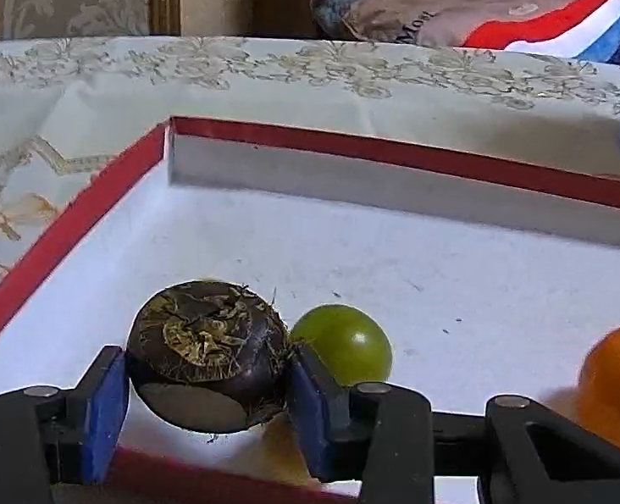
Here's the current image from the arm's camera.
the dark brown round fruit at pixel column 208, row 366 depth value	13.9 centimeters.
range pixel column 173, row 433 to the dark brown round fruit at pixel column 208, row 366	6.0 centimeters.
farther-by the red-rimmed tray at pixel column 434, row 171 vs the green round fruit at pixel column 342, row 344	11.3 centimeters.
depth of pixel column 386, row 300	25.8 centimeters.
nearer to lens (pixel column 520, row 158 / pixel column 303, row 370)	Pixel column 303, row 370.
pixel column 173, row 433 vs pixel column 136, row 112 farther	Pixel column 136, row 112.
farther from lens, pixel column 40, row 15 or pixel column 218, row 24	Pixel column 218, row 24.
